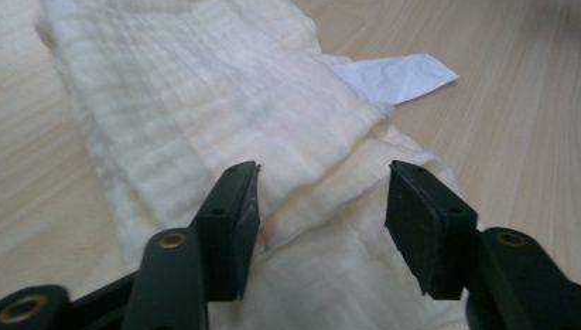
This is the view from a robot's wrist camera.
* **greater camera distance (the spot at pixel (137, 14), the spot at pixel (484, 101)):** spot at pixel (484, 101)
* **the spot at pixel (53, 223) observed depth (mm):** 107
* **the spot at pixel (201, 245) camera range (mm):** 69
